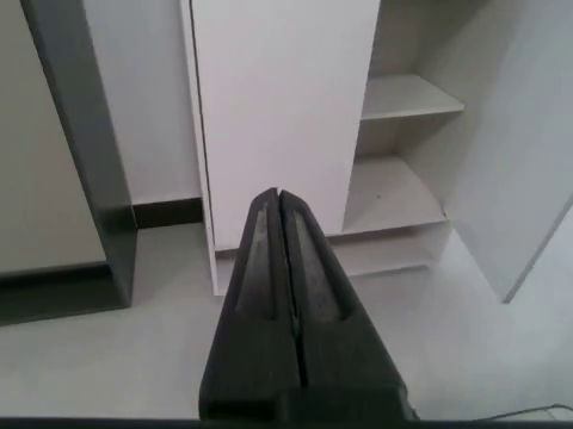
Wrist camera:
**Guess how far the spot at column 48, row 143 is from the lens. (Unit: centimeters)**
about 48.9 cm

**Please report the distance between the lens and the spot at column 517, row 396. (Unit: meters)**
about 0.664 m

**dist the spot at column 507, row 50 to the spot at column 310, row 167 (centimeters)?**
about 31.7 cm

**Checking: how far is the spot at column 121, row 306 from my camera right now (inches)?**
about 28.0 in

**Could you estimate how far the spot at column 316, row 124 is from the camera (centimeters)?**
about 57.7 cm

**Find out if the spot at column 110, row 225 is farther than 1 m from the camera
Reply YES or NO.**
NO

